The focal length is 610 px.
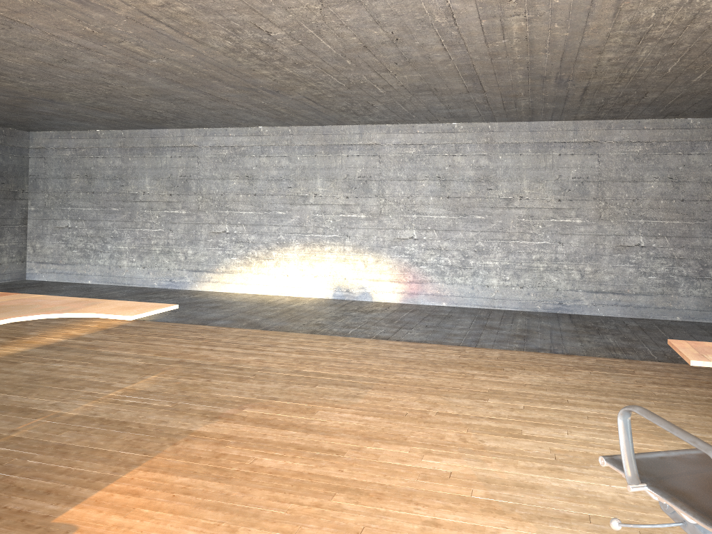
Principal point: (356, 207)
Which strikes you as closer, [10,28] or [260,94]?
[10,28]

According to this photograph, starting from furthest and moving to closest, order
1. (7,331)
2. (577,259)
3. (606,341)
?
(577,259), (606,341), (7,331)

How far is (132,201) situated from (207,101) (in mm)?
3604

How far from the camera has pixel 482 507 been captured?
255cm

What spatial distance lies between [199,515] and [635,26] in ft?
12.8

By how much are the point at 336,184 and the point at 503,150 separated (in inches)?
96.8

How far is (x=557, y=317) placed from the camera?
7.92 meters

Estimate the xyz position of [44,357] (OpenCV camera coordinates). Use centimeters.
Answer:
(-250, 120, 492)

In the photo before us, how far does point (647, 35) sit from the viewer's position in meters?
4.36

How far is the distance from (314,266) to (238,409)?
5.52 m

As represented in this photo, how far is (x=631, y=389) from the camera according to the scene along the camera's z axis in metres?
4.36

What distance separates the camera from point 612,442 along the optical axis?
332 cm

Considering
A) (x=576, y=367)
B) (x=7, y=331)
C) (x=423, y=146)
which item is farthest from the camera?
(x=423, y=146)

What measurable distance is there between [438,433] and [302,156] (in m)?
6.40

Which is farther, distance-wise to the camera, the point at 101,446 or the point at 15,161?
the point at 15,161

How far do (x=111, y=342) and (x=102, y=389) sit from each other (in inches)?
59.6

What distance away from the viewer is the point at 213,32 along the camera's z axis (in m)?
4.50

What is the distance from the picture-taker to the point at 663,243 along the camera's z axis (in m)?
7.93

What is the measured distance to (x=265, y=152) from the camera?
952 centimetres

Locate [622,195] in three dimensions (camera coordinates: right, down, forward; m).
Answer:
(3.51, -0.16, 8.07)

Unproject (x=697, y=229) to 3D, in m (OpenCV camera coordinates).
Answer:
(4.35, 0.29, 7.82)

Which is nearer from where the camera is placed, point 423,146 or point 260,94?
point 260,94

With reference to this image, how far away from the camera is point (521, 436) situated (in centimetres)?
339
